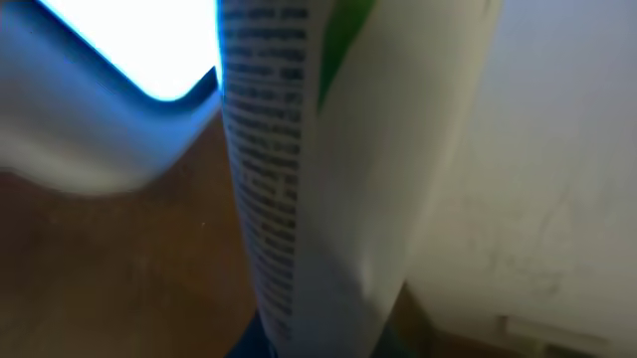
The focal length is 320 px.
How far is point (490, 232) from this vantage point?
0.986 ft

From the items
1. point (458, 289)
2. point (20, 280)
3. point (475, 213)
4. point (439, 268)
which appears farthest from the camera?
point (458, 289)

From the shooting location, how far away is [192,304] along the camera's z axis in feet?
0.61

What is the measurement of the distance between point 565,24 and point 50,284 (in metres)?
0.24

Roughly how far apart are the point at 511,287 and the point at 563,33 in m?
0.33

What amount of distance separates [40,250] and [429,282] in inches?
18.15

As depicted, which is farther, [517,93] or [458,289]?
[458,289]

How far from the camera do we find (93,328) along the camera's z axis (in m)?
0.14

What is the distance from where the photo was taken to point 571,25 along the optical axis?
5.56 inches

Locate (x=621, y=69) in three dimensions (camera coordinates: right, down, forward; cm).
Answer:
(14.2, -5.0, 14.8)

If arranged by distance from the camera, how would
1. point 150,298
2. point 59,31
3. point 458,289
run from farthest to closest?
point 458,289 > point 150,298 > point 59,31

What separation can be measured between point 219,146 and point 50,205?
3.50 inches

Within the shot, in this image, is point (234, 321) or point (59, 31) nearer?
point (59, 31)

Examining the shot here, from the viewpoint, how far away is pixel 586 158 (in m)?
0.19

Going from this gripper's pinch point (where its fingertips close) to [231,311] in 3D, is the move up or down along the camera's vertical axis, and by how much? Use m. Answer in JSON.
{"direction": "down", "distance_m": 0.053}

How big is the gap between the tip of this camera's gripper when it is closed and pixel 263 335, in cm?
3.3

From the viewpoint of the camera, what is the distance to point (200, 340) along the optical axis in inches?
7.55

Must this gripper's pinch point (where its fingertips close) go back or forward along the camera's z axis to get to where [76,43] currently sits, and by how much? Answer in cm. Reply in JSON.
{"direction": "back", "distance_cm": 1.9}

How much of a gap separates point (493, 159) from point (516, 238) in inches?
4.39

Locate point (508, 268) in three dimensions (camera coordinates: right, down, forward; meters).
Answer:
(0.206, 0.096, 0.342)

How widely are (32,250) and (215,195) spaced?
0.293ft

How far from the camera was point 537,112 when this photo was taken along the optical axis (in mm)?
182

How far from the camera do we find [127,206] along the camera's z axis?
15.2cm

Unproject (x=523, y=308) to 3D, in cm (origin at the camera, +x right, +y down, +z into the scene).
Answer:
(26.8, 16.9, 41.3)

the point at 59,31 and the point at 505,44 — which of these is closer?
the point at 59,31

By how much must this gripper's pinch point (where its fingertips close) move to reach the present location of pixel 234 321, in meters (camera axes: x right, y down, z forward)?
(-0.054, 0.061, 0.120)

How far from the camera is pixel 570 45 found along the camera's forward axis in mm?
147
